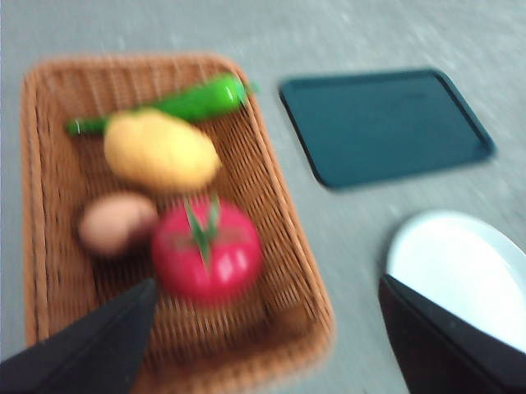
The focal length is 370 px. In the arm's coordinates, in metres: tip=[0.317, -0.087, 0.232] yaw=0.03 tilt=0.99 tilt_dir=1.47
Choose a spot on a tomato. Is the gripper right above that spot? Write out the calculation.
Tomato: at (207, 253)
Going straight down, the gripper lands at: (229, 375)
Gap right in the picture ≈ -0.022 m
Gap up in the picture ≈ 0.074 m
Picture right, in the arm's axes = (cos(yaw), sin(yaw)) = (cos(0.03), sin(0.03)) = (1.000, 0.030)
Picture up, in the arm's axes = (-sin(yaw), cos(yaw)) = (-0.030, 1.000)
Move = gap right × picture right + gap up × picture up = -0.022 × (1.000, 0.030) + 0.074 × (-0.030, 1.000) = (-0.024, 0.073) m
New position = tip + move = (0.317, -0.087) + (-0.024, 0.073) = (0.293, -0.014) m
Length of the move = √((-0.024)² + 0.073²) = 0.077 m
Lined up (within 0.02 m)? 0.077 ≥ 0.02, so no
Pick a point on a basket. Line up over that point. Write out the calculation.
Basket: at (48, 206)
Going straight down, the gripper lands at: (229, 375)
Gap right in the picture ≈ -0.140 m
Gap up in the picture ≈ 0.109 m
Picture right, in the arm's axes = (cos(yaw), sin(yaw)) = (cos(0.03), sin(0.03)) = (1.000, 0.030)
Picture up, in the arm's axes = (-sin(yaw), cos(yaw)) = (-0.030, 1.000)
Move = gap right × picture right + gap up × picture up = -0.140 × (1.000, 0.030) + 0.109 × (-0.030, 1.000) = (-0.143, 0.105) m
New position = tip + move = (0.317, -0.087) + (-0.143, 0.105) = (0.174, 0.018) m
Length of the move = √((-0.143)² + 0.105²) = 0.177 m
Lined up already (within 0.02 m)? 0.177 ≥ 0.02, so no
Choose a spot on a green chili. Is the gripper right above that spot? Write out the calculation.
Green chili: at (192, 101)
Going straight down, the gripper lands at: (229, 375)
Gap right in the picture ≈ -0.050 m
Gap up in the picture ≈ 0.235 m
Picture right, in the arm's axes = (cos(yaw), sin(yaw)) = (cos(0.03), sin(0.03)) = (1.000, 0.030)
Picture up, in the arm's axes = (-sin(yaw), cos(yaw)) = (-0.030, 1.000)
Move = gap right × picture right + gap up × picture up = -0.050 × (1.000, 0.030) + 0.235 × (-0.030, 1.000) = (-0.057, 0.233) m
New position = tip + move = (0.317, -0.087) + (-0.057, 0.233) = (0.260, 0.146) m
Length of the move = √((-0.057)² + 0.233²) = 0.240 m
Lined up (within 0.02 m)? 0.240 ≥ 0.02, so no
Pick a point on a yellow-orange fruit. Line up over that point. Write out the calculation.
Yellow-orange fruit: at (161, 153)
Going straight down, the gripper lands at: (229, 375)
Gap right in the picture ≈ -0.068 m
Gap up in the picture ≈ 0.162 m
Picture right, in the arm's axes = (cos(yaw), sin(yaw)) = (cos(0.03), sin(0.03)) = (1.000, 0.030)
Picture up, in the arm's axes = (-sin(yaw), cos(yaw)) = (-0.030, 1.000)
Move = gap right × picture right + gap up × picture up = -0.068 × (1.000, 0.030) + 0.162 × (-0.030, 1.000) = (-0.073, 0.160) m
New position = tip + move = (0.317, -0.087) + (-0.073, 0.160) = (0.244, 0.073) m
Length of the move = √((-0.073)² + 0.160²) = 0.176 m
Lined up already (within 0.02 m)? 0.176 ≥ 0.02, so no
